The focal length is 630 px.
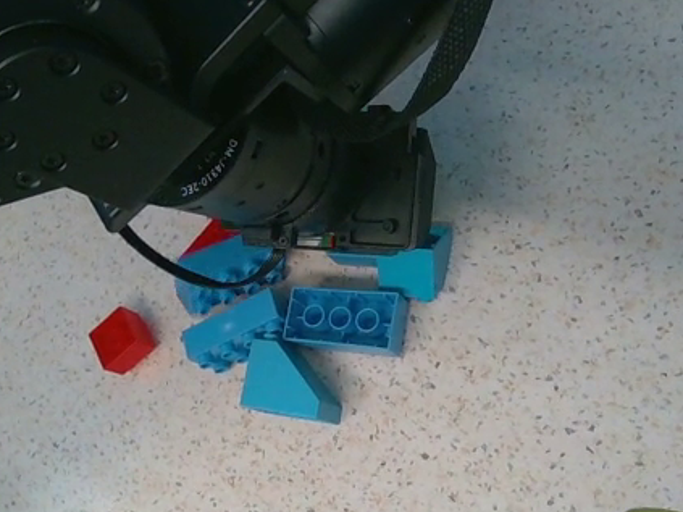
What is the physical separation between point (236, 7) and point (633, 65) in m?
0.27

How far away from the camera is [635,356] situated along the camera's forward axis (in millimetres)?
306

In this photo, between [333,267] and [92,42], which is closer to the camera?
[92,42]

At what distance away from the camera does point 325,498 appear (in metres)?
0.34

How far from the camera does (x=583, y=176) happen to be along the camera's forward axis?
34.6 centimetres

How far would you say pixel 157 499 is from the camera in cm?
37.3

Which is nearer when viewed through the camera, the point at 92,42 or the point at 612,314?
the point at 92,42

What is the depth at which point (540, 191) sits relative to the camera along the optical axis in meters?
0.35

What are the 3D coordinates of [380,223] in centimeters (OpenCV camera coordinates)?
(1.7, -1.4, 28.4)

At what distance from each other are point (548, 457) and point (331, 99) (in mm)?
207

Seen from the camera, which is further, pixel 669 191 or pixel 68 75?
pixel 669 191

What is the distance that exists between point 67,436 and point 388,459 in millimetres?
233

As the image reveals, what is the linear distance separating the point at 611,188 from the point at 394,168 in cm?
12.9

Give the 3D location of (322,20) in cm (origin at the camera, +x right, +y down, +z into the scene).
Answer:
(-0.6, -6.5, 18.0)

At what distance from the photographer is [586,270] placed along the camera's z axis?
328mm

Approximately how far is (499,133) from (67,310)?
1.068 ft

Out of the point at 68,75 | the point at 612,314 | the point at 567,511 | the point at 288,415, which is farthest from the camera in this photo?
the point at 288,415

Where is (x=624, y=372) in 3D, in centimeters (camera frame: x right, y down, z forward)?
(13.2, 5.5, 30.5)

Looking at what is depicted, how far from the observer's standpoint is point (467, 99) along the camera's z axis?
1.275 ft

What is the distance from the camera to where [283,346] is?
0.34m

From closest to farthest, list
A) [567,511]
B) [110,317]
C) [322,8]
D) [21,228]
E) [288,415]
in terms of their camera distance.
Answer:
1. [322,8]
2. [567,511]
3. [288,415]
4. [110,317]
5. [21,228]

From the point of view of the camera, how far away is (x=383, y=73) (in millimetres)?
196

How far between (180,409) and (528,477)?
0.693ft
